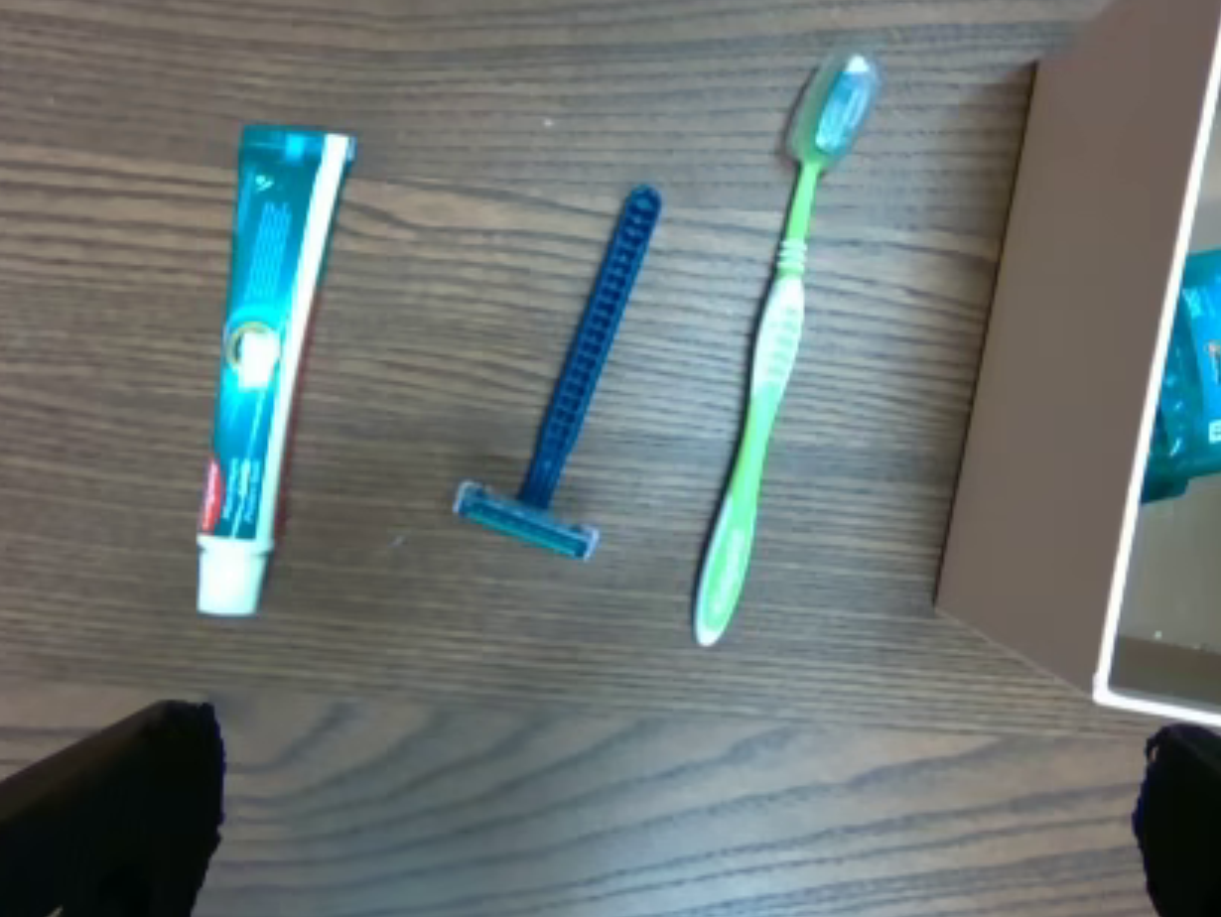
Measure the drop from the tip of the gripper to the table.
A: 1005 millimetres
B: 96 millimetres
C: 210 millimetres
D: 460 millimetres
C
